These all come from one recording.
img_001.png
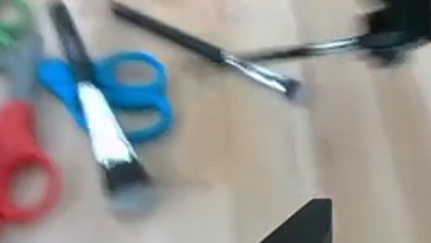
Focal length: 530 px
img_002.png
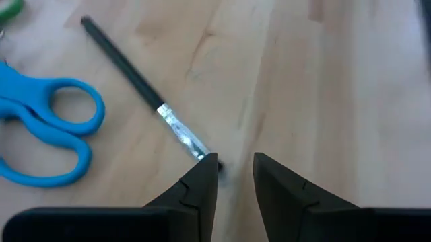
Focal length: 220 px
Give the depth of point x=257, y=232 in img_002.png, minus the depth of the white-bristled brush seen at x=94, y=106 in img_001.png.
-20.0 cm
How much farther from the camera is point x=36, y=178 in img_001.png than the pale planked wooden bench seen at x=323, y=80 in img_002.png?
14.4 cm
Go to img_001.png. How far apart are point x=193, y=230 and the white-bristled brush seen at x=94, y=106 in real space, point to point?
~8.8 cm
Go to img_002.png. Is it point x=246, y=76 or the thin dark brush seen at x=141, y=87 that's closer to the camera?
the thin dark brush seen at x=141, y=87
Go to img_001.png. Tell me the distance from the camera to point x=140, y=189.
~28.7 cm
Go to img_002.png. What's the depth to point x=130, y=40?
~14.2 cm
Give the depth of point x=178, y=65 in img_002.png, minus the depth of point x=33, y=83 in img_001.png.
-18.4 cm
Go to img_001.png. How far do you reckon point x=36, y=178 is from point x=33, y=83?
~5.7 cm
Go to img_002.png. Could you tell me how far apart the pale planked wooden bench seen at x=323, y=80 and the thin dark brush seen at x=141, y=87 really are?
~12.3 cm
